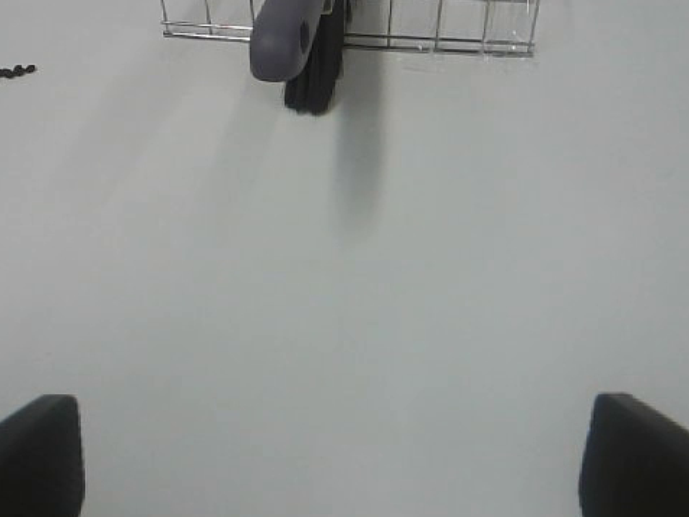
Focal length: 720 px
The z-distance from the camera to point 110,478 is 36 cm.
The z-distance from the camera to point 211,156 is 50 cm.
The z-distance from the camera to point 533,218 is 47 cm.
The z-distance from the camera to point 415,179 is 49 cm.
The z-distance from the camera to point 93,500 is 11 cm.
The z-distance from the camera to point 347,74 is 56 cm.
